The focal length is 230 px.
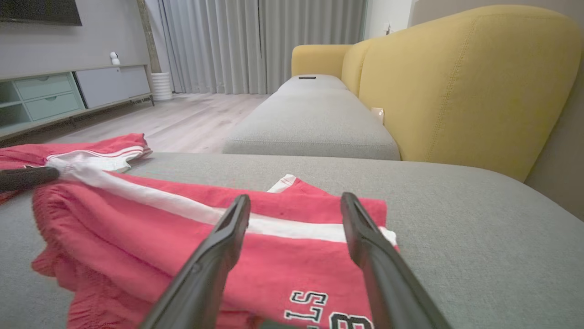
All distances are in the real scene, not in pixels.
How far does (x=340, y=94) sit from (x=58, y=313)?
52.74 inches

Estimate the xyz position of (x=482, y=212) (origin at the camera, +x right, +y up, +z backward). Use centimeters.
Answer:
(25.3, -3.9, -29.3)

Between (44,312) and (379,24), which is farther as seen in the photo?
(379,24)

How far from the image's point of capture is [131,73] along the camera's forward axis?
2.465 m

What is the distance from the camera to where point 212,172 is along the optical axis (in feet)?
1.243

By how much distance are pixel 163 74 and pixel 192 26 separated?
98.5 centimetres

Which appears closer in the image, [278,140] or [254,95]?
[278,140]

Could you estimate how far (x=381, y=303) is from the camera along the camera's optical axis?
0.063 meters

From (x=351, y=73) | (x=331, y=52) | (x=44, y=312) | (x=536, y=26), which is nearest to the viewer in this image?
(x=44, y=312)

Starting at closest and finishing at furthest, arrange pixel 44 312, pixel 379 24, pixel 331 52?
pixel 44 312 < pixel 379 24 < pixel 331 52

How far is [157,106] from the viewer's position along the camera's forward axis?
2862 mm

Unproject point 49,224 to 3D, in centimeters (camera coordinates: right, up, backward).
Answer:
(-17.4, -3.0, -15.4)

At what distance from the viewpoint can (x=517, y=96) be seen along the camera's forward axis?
48.0 cm

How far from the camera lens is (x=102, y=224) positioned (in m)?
0.161

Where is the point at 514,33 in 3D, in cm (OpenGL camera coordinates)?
(46.0, 31.0, -43.6)

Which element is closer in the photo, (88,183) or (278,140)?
(88,183)

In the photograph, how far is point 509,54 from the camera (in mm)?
448

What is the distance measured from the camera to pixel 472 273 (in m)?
0.210

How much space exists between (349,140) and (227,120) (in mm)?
1805

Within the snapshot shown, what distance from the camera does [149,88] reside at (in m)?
2.788

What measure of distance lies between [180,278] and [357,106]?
3.526ft

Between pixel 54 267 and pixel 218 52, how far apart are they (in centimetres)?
409.6

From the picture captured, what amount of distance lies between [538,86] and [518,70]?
0.065 m
